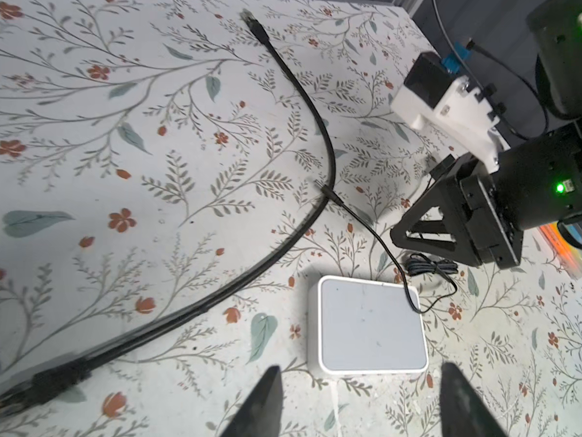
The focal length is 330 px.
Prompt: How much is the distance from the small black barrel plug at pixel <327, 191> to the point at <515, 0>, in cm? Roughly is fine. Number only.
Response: 52

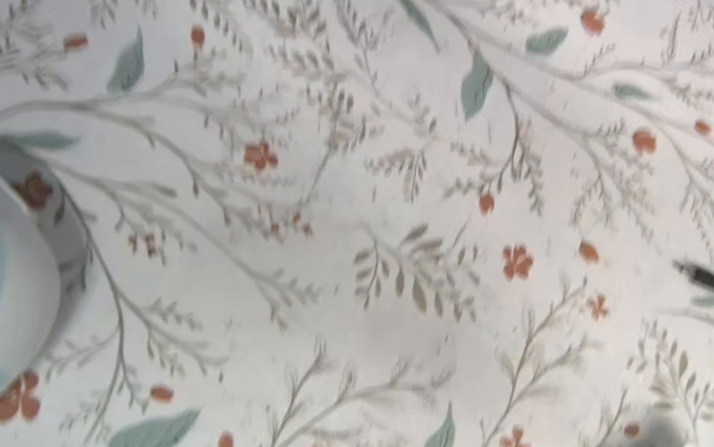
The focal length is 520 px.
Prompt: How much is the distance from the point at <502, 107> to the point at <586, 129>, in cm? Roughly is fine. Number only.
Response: 5

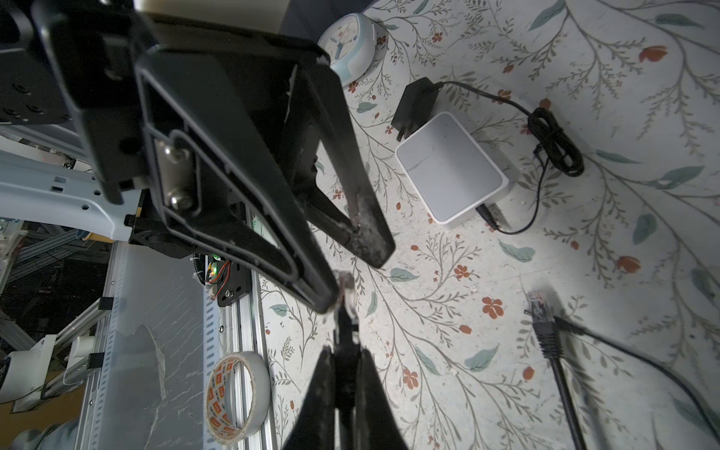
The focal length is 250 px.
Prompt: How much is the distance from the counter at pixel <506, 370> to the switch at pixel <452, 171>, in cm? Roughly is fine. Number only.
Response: 16

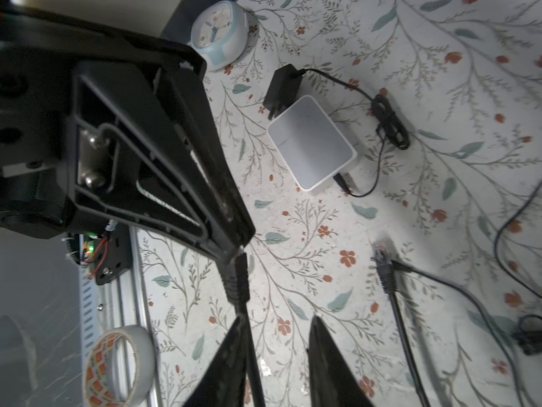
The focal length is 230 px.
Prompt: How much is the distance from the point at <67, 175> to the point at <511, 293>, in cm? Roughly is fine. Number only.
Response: 30

